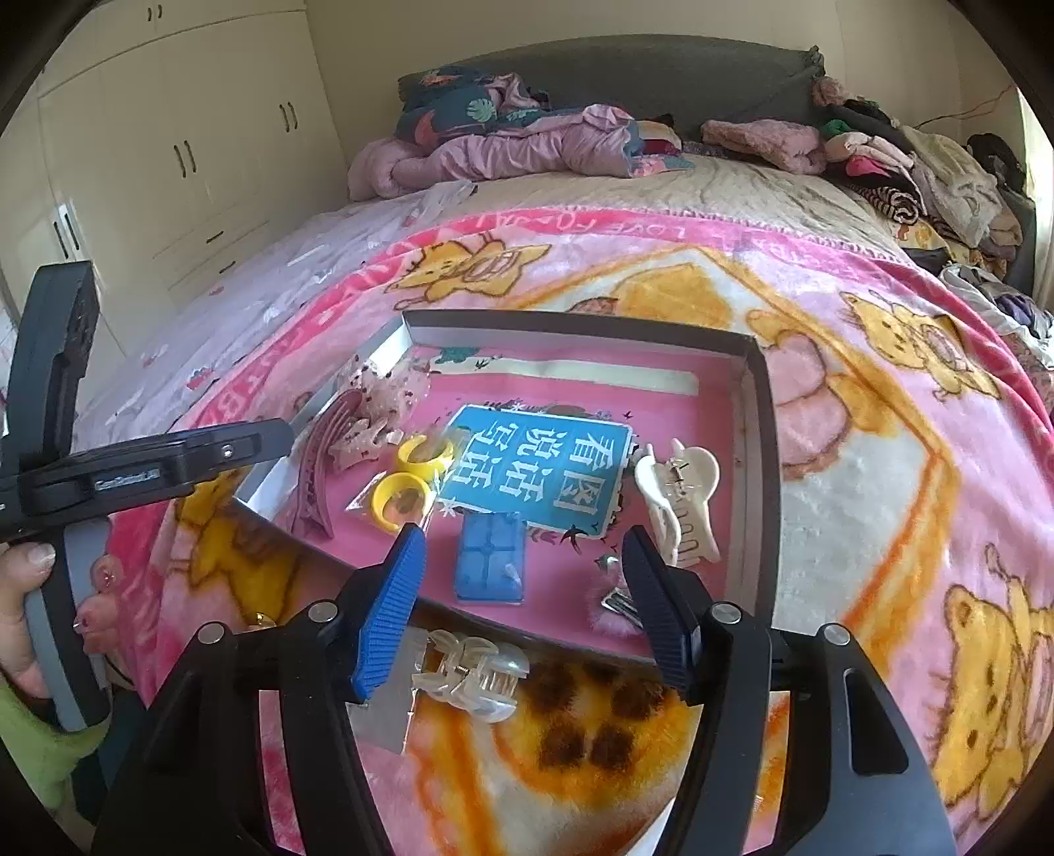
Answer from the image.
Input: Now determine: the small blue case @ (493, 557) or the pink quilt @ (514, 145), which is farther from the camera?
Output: the pink quilt
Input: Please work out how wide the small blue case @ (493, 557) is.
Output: 32 millimetres
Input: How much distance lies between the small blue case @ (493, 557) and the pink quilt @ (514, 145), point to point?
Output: 1311 millimetres
